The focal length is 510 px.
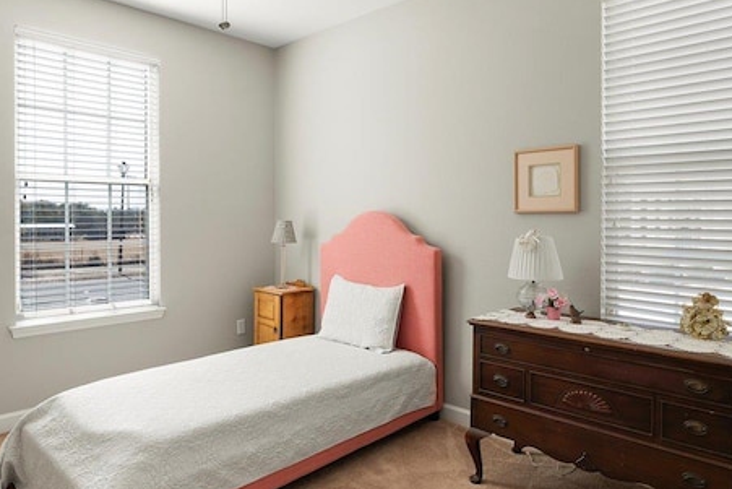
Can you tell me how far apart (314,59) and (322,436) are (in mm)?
2971

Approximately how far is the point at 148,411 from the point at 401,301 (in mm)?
1712

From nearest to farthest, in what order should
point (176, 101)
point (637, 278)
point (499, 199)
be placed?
point (637, 278), point (499, 199), point (176, 101)

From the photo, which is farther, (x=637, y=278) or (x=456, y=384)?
(x=456, y=384)

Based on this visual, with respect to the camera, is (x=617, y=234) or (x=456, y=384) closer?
(x=617, y=234)

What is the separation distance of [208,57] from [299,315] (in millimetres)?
2210

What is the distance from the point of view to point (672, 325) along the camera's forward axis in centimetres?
250

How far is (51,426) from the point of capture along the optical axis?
7.20 feet

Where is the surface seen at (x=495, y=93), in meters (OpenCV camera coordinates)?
(0.78, -0.92, 3.07)

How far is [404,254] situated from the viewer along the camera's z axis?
11.3ft

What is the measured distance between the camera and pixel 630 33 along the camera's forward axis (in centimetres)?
258

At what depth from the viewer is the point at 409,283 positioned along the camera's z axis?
3.41 meters

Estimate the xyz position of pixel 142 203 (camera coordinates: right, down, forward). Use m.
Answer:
(-1.68, -0.31, 3.77)

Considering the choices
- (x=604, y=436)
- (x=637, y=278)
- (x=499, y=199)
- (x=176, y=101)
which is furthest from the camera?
(x=176, y=101)

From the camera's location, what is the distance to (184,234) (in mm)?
3940

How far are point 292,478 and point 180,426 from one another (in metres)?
0.68

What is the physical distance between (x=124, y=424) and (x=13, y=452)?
754 millimetres

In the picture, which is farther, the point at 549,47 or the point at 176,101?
the point at 176,101

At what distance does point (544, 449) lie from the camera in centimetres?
237

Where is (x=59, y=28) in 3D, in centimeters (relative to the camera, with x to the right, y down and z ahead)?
(-202, -142, 323)

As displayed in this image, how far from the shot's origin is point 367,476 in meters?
2.67

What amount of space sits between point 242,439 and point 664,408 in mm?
1715

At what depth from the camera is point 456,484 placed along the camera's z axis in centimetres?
260
